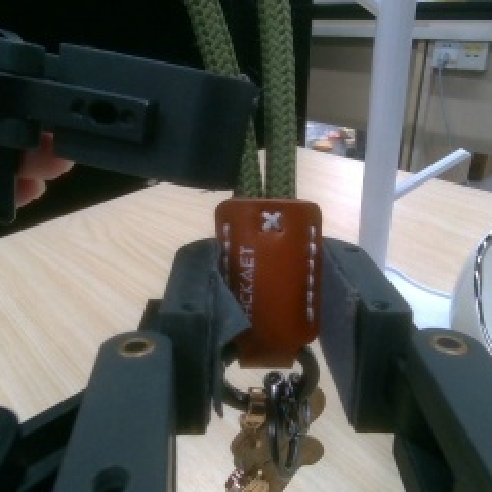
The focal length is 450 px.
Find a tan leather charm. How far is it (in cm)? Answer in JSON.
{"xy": [267, 232], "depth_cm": 8.1}
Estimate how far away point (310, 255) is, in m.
0.084
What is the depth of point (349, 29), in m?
1.673
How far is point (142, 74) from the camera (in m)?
0.086
